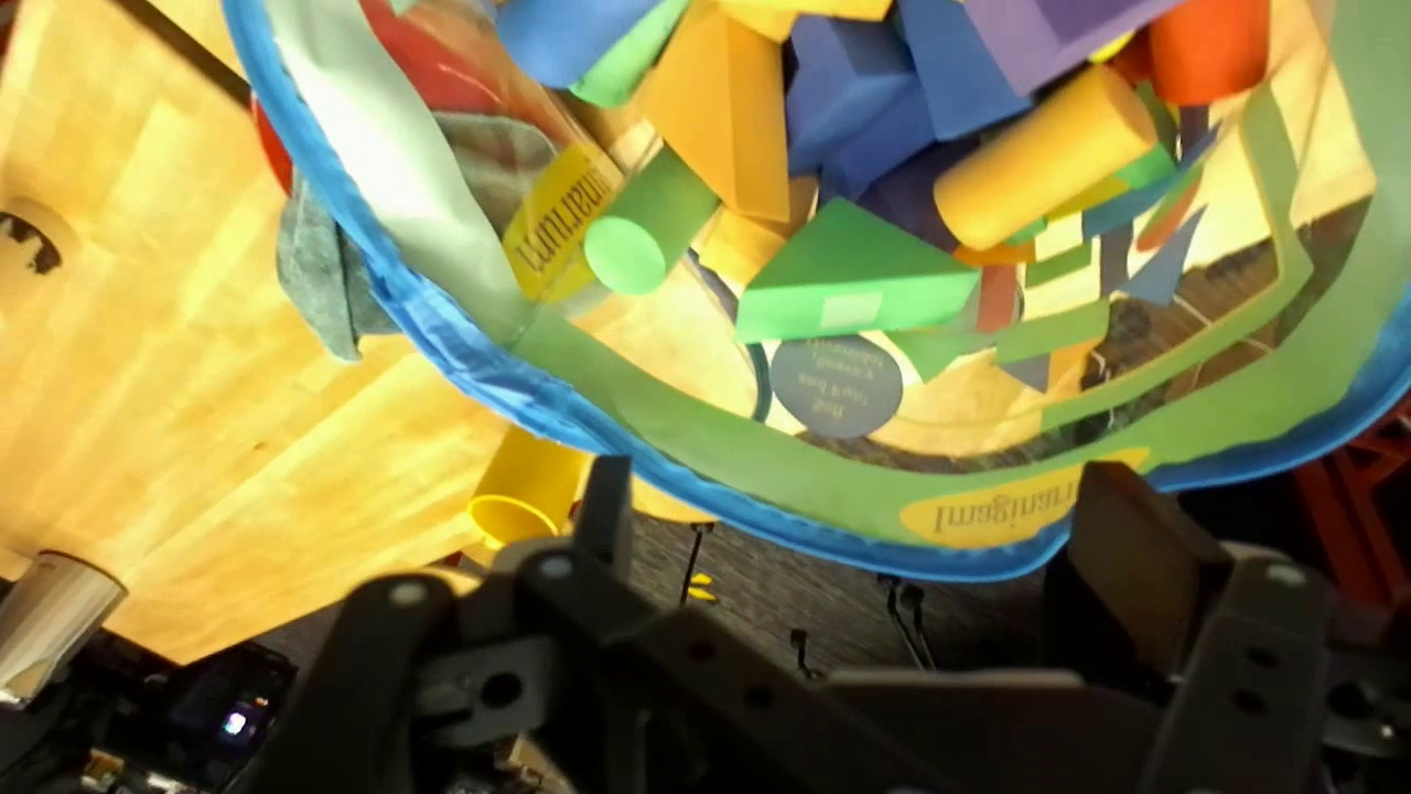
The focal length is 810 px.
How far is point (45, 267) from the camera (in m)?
0.802
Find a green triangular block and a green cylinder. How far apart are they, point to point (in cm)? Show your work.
Green triangular block: at (854, 277), depth ≈ 35.4 cm
Green cylinder: at (652, 226), depth ≈ 34.8 cm
Offset in the image plane ≈ 9.1 cm
Depth offset = 35.4 - 34.8 = 0.6 cm
Distance = √(offset in the image plane² + depth offset²) = √(9.1² + 0.6²) = 9.1 cm
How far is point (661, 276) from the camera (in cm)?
35.1
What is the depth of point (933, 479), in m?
0.331
